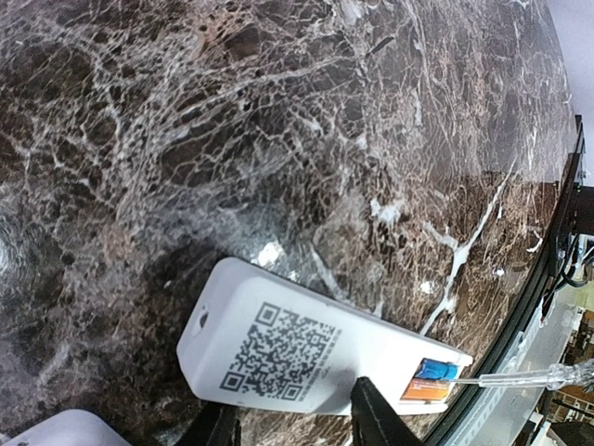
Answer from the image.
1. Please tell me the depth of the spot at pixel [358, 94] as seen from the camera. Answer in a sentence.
From the look of it, the spot at pixel [358, 94] is 0.105m from the camera.
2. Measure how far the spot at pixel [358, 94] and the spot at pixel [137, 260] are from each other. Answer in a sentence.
The segment joining the spot at pixel [358, 94] and the spot at pixel [137, 260] has a length of 0.090m.
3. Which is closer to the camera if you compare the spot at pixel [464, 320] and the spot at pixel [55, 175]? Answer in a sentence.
Between the spot at pixel [464, 320] and the spot at pixel [55, 175], the one closer to the camera is the spot at pixel [55, 175].
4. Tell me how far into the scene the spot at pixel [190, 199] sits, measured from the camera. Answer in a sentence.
The depth of the spot at pixel [190, 199] is 0.082m.
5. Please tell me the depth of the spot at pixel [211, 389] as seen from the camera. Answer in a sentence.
The distance between the lens and the spot at pixel [211, 389] is 0.070m.
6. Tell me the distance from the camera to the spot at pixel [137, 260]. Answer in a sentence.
In camera coordinates, the spot at pixel [137, 260] has a depth of 0.076m.
